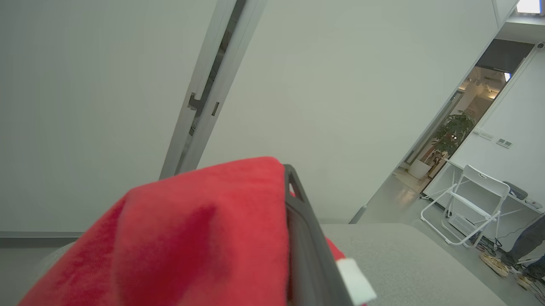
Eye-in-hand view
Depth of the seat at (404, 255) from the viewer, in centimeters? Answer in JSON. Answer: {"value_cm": 53.3}
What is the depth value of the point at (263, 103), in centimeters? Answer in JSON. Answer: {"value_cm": 54.0}
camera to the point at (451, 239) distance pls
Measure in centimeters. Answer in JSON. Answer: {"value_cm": 189.1}
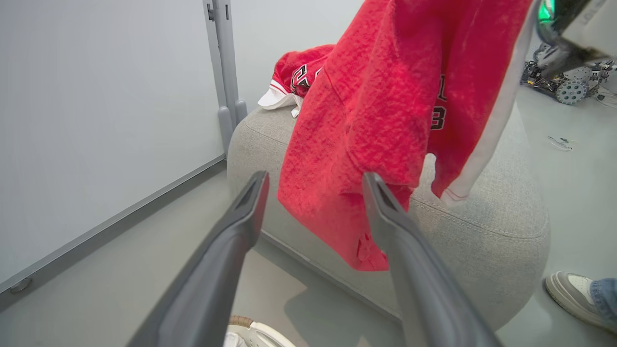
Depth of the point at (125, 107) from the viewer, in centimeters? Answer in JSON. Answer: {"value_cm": 48.5}
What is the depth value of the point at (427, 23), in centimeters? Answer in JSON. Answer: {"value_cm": 12.6}
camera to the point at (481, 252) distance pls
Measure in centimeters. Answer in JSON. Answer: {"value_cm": 28.5}
